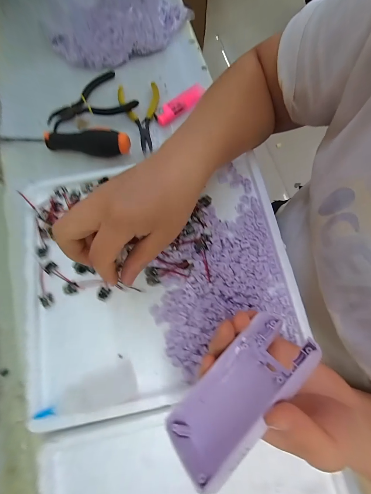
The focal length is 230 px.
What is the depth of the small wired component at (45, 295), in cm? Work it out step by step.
Edges: (39, 265), (52, 304)
True size parallel to the image plane ≈ 4.3 cm
Size in the image = √((52 − 39)² + (304 − 265)²) = 41 px
Depth = focal length × true size ÷ size in the image = 230 × 4.3 ÷ 41 = 24.1 cm
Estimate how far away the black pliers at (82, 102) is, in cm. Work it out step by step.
Edges: (47, 123), (115, 72)
True size parallel to the image plane ≈ 11.3 cm
Size in the image = √((115 − 47)² + (123 − 72)²) = 85 px
Depth = focal length × true size ÷ size in the image = 230 × 11.3 ÷ 85 = 30.6 cm
